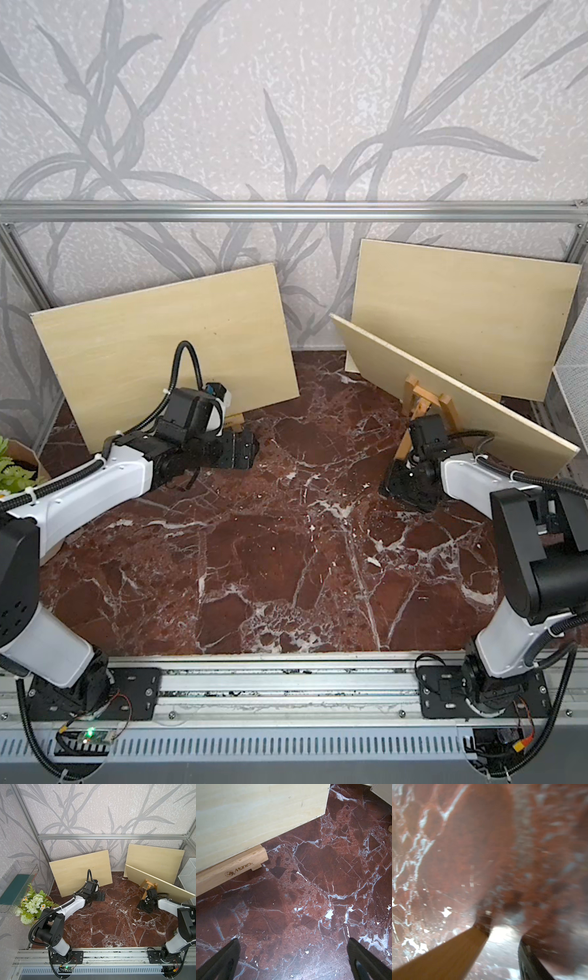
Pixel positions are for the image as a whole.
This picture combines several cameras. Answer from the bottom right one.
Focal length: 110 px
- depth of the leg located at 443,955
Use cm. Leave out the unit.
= 6.7
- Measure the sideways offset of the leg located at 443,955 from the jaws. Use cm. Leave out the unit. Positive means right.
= -2.6
